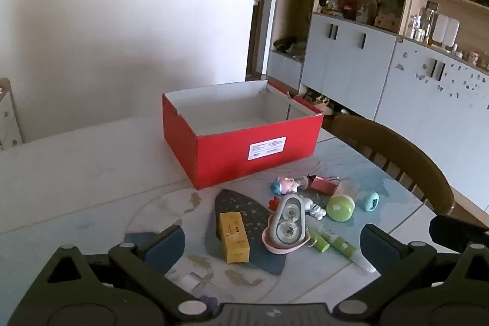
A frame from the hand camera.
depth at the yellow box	36 cm
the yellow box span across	4 cm
